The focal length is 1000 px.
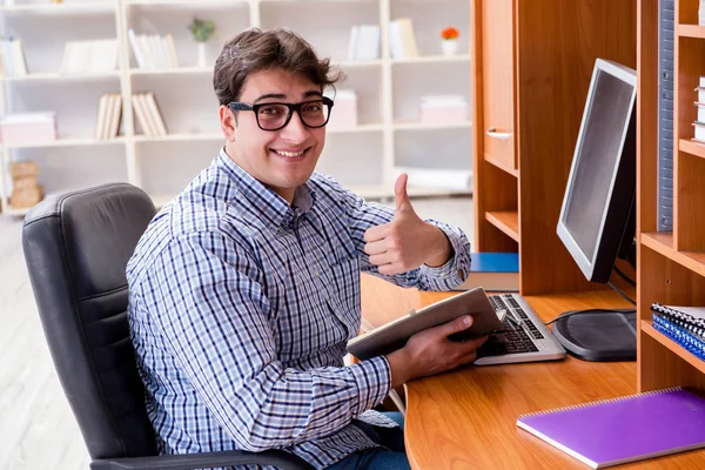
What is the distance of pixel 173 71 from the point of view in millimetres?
6504

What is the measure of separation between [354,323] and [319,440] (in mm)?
288

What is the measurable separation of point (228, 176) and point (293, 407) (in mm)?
448

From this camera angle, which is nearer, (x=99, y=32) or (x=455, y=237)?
(x=455, y=237)

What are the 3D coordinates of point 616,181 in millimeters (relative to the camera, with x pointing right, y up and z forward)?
(452, 92, 1709)

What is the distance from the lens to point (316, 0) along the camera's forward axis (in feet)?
22.4

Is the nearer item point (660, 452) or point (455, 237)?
point (660, 452)

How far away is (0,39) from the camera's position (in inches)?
264

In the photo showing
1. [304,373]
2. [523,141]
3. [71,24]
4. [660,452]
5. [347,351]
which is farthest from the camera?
[71,24]

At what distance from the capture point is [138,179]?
6.78 metres

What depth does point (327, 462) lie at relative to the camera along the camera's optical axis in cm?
164

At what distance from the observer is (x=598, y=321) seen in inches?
77.2

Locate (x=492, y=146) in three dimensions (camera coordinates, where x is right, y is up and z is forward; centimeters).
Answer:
(37, 23, 262)

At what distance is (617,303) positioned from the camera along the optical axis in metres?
2.12

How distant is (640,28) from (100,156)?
235 inches

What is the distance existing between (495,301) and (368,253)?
454 mm

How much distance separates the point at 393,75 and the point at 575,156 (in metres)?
5.05

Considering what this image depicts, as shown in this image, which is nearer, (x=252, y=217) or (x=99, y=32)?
(x=252, y=217)

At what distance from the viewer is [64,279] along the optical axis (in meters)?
1.60

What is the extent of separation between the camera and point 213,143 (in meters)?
7.04

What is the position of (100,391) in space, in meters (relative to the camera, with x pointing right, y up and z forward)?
(-0.41, -0.25, 1.61)

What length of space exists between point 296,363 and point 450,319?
11.1 inches

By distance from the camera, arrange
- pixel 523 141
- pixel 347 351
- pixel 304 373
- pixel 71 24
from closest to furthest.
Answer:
pixel 304 373
pixel 347 351
pixel 523 141
pixel 71 24
